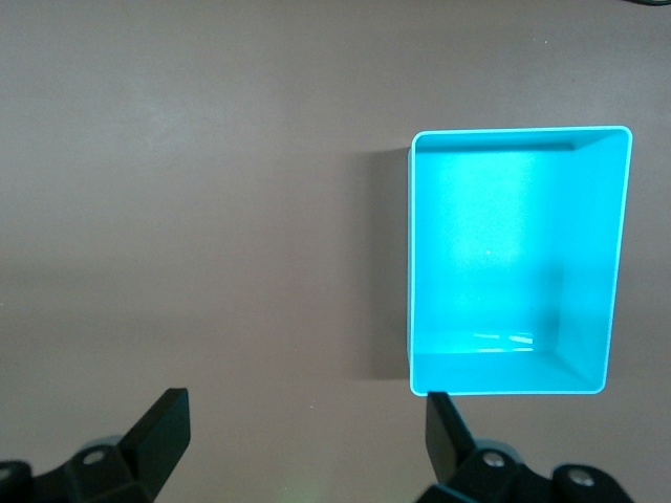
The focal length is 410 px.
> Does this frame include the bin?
Yes.
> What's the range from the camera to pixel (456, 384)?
0.518 metres.
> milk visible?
No.
